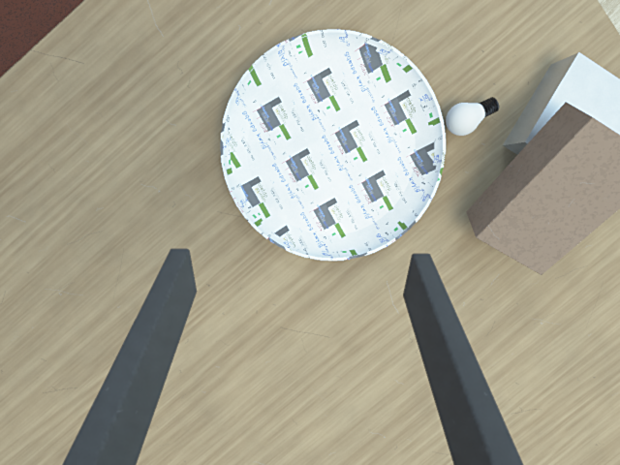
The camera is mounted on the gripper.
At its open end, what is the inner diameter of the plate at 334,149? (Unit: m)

0.186

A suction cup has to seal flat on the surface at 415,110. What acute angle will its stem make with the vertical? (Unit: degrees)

36

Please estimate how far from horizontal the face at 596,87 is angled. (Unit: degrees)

0

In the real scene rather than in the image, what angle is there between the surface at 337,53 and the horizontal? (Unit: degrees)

36

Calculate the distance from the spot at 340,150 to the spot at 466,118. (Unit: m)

0.108

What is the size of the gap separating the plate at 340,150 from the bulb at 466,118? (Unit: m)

0.009

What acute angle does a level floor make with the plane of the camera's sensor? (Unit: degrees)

9

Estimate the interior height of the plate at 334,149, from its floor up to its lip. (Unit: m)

0.019

